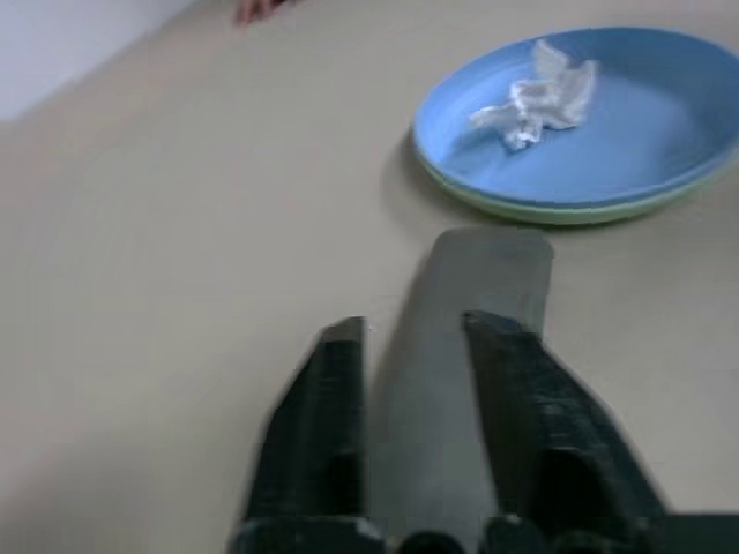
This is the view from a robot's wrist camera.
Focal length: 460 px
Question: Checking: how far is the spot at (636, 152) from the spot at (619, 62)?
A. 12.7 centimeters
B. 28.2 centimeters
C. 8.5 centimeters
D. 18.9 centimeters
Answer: C

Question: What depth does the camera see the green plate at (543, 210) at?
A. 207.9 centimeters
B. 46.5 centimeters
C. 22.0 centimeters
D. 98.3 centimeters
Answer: C

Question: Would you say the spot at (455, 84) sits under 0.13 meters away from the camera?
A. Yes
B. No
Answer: B

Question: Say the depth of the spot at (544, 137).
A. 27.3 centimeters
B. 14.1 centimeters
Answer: A

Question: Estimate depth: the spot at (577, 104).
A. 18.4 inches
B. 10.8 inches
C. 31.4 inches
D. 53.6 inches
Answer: B

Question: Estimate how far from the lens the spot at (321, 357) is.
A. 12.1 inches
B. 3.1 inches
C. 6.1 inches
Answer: B

